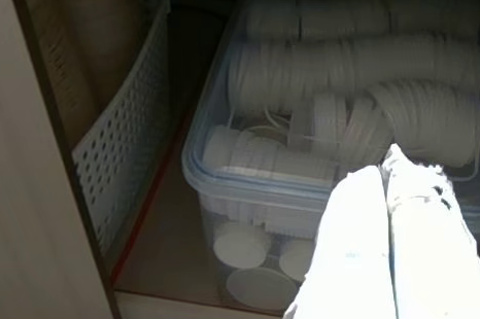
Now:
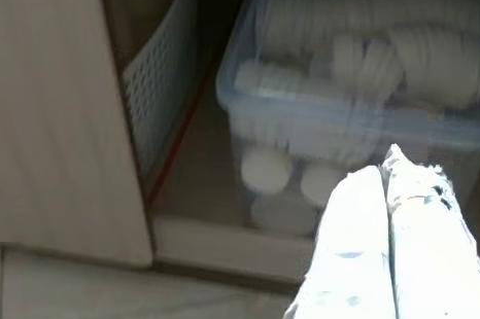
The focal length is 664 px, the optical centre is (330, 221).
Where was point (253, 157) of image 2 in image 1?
[227, 234]
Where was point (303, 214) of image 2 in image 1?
[283, 289]
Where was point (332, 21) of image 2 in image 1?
[312, 77]
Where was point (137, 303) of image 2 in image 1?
out of view
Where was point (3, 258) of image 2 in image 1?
out of view
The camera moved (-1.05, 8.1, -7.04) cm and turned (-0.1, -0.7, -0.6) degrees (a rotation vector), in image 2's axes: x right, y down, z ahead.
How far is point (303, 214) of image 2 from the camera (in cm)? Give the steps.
Same point in image 1: (283, 289)
Lens distortion: small
Without the rotation = (283, 289) rotated by (0.1, 0.7, 0.6) degrees = (290, 287)
Disparity in y = 287 − 214 = 73 px
Pixels from centre = 287 − 221 = 66 px
Depth = (focal length × move down − pixels from centre × move ahead) / disparity = (664 × 8.1 − 66 × (-7.04)) / 73 = (5378.4 − (-464.64)) / 73 = 5843.04 / 73 = 80.0 cm
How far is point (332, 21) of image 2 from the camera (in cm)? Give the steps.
Same point in image 1: (312, 77)
Lens distortion: small
Without the rotation = (312, 77) rotated by (0.1, 0.7, 0.6) degrees = (322, 76)
Disparity in y = 76 − 21 = 55 px
Pixels from centre = 76 − 221 = -145 px
Depth = (focal length × move down − pixels from centre × move ahead) / disparity = (664 × 8.1 − (-145) × (-7.04)) / 55 = (5378.4 − 1020.8) / 55 = 4357.6 / 55 = 79.2 cm
